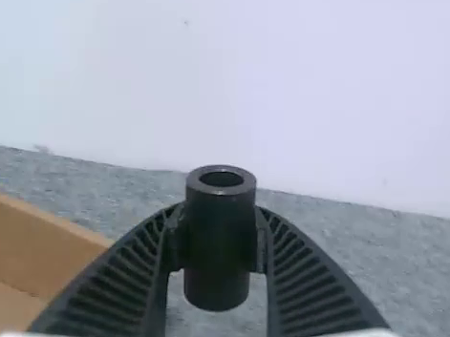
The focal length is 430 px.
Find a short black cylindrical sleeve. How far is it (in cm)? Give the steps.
Location: (220, 263)
Edges: (185, 238), (255, 238)
Size in the image = 255 − 185 = 70 px
Physical size ≈ 1.9 cm
Depth = focal length × physical size ÷ size in the image = 430 × 1.9 ÷ 70 = 11.7 cm
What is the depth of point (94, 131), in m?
0.38
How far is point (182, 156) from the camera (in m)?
0.41
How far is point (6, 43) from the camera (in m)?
0.34
